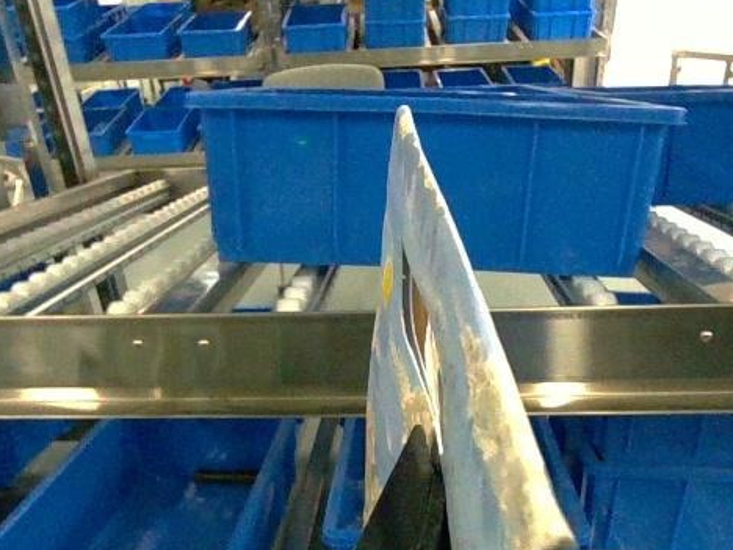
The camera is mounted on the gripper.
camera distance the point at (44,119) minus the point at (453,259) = 120.6 cm
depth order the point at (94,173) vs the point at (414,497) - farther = the point at (94,173)
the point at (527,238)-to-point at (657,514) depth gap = 27.9 cm
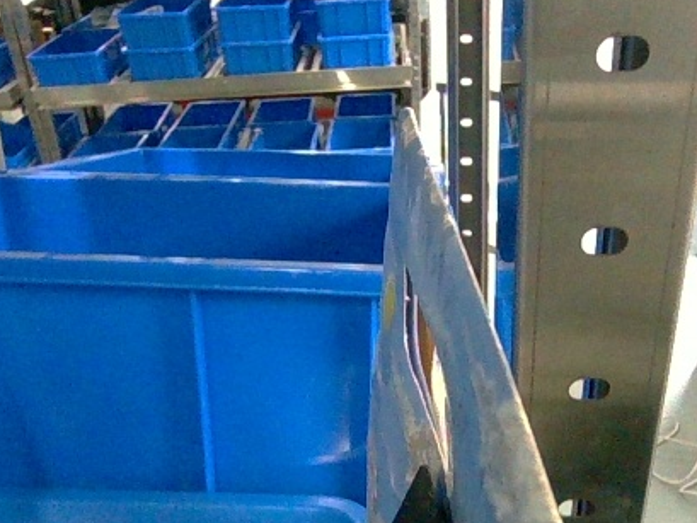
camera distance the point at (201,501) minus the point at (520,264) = 19.6 cm
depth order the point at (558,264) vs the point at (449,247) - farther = the point at (558,264)
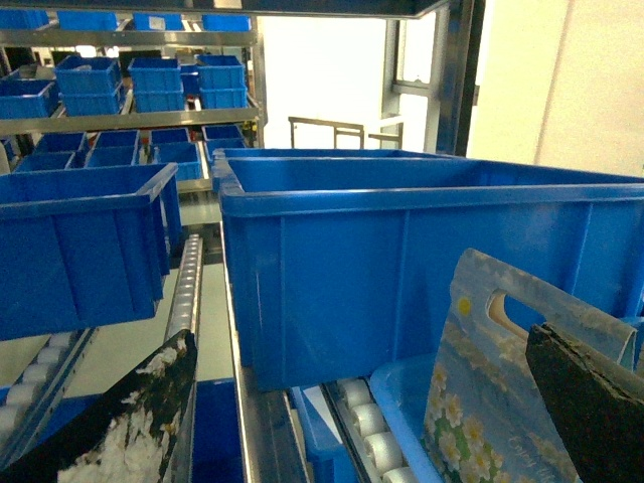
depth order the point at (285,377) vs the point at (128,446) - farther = the point at (285,377)
